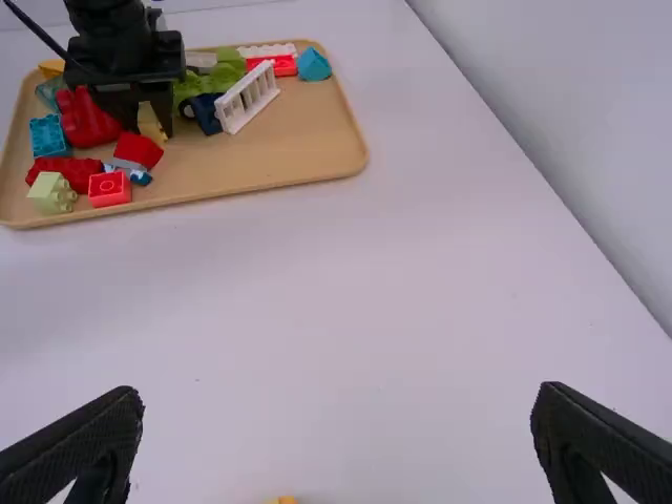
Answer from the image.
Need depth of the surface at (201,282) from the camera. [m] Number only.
0.364
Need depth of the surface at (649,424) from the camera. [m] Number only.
0.312
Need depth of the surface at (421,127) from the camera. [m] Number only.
0.497
